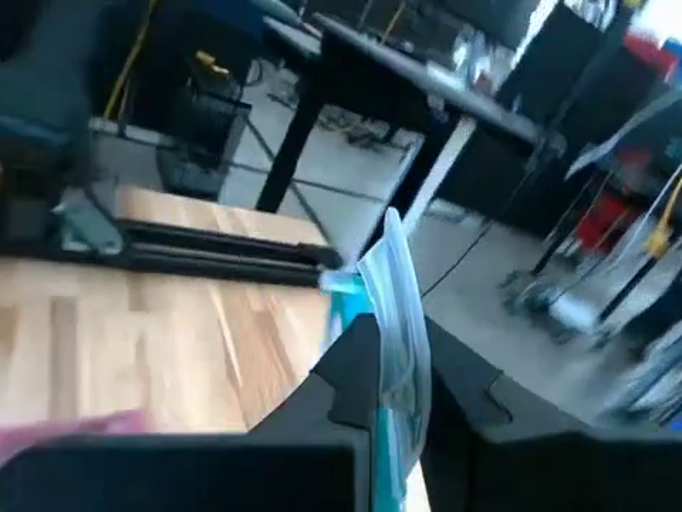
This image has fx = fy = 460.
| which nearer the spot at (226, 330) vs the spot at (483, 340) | the spot at (226, 330) |
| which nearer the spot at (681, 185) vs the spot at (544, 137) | the spot at (544, 137) |
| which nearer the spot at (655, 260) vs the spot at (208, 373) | the spot at (208, 373) |
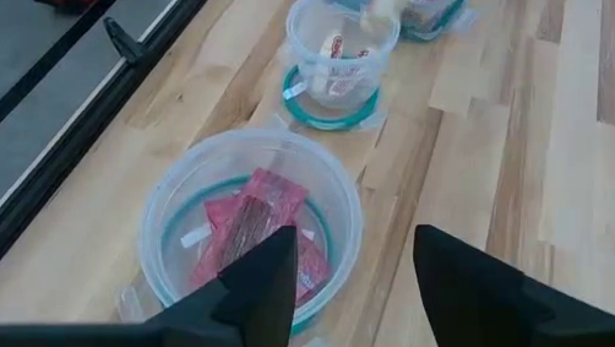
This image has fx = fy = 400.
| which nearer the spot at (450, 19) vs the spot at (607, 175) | the spot at (607, 175) |
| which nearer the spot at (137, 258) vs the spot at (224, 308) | the spot at (224, 308) |
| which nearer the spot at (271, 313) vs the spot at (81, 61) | the spot at (271, 313) |
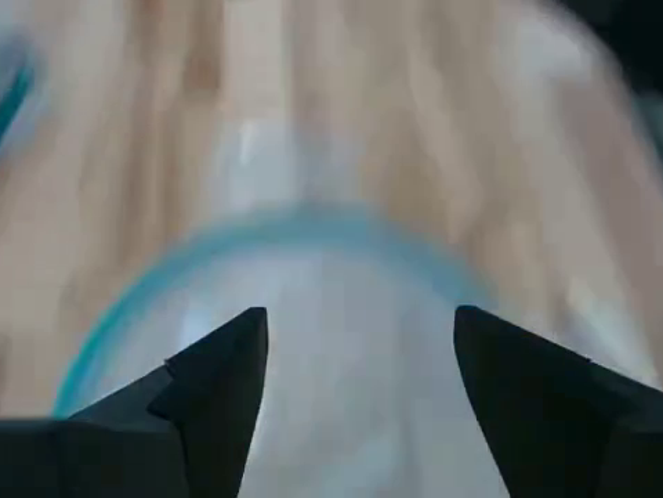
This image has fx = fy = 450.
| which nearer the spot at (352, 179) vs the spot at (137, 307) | the spot at (137, 307) |
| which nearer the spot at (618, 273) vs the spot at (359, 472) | the spot at (359, 472) |
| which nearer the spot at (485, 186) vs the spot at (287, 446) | the spot at (287, 446) |
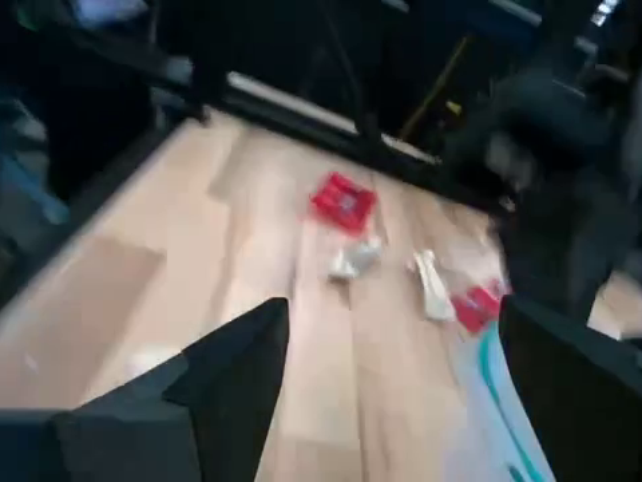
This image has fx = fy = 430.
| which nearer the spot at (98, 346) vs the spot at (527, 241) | the spot at (527, 241) |
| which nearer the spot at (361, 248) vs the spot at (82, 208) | the spot at (82, 208) |
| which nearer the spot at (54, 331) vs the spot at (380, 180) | the spot at (54, 331) |
